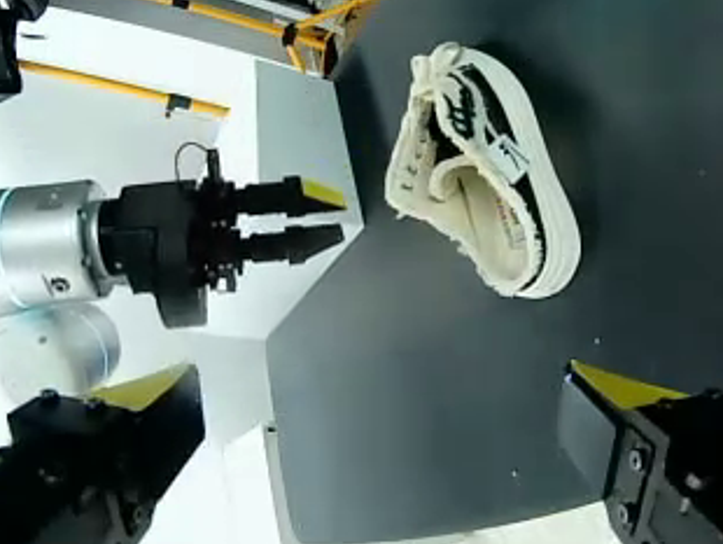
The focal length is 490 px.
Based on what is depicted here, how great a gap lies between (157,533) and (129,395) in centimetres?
161.5

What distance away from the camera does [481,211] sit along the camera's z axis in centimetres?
37.4

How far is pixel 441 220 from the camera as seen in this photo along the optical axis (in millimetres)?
379

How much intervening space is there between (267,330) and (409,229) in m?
0.404

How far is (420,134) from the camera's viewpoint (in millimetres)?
385

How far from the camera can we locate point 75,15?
181.0cm

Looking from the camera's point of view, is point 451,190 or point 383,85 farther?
point 383,85

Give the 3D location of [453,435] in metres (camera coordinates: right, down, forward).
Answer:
(0.085, 0.157, 0.445)

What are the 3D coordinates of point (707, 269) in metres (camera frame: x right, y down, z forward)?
(0.215, 0.006, 0.252)

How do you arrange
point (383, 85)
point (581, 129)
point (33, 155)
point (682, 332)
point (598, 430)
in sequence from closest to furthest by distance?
point (598, 430) → point (682, 332) → point (581, 129) → point (383, 85) → point (33, 155)

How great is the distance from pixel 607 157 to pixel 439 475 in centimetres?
33.0

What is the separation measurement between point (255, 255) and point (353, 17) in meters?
2.237

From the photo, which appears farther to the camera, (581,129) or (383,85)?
(383,85)

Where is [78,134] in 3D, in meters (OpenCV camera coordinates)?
(-1.192, -0.530, 1.746)

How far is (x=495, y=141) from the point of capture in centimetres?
34.9

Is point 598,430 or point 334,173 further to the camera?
point 334,173

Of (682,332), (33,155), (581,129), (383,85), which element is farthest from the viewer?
(33,155)

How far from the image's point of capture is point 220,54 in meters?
2.181

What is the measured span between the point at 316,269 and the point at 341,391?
6.85 inches

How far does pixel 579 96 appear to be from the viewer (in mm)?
348

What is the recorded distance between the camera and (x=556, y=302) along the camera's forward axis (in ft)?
1.178

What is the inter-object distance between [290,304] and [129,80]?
1737mm

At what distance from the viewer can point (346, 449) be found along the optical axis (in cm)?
61.1
